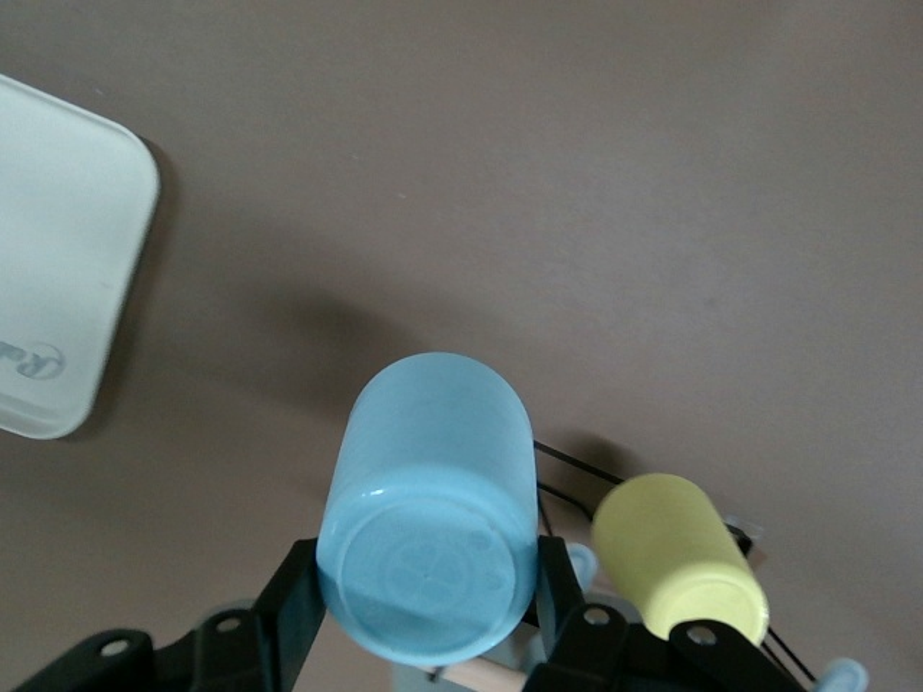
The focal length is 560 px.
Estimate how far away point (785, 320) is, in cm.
39.6
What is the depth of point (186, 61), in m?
0.35
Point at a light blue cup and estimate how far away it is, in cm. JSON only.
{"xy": [427, 548], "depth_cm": 14.1}
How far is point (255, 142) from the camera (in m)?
0.36
